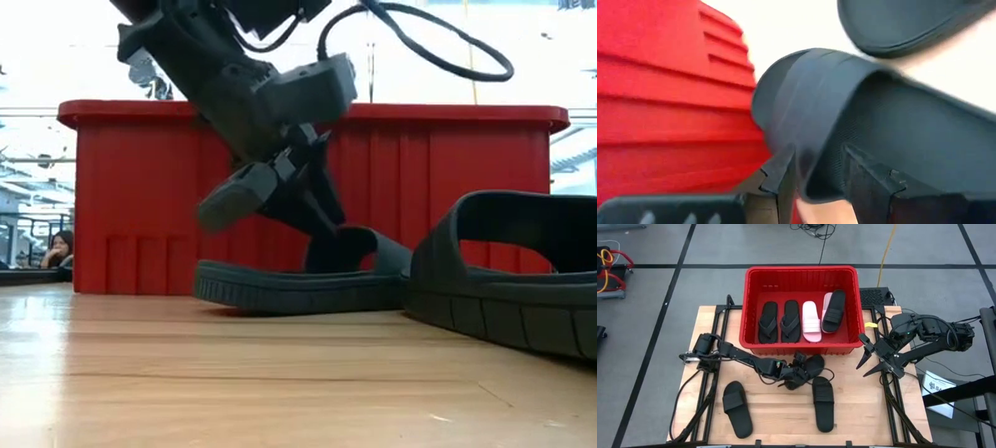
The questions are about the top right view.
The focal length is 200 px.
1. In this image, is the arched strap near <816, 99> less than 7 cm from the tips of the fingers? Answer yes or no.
yes
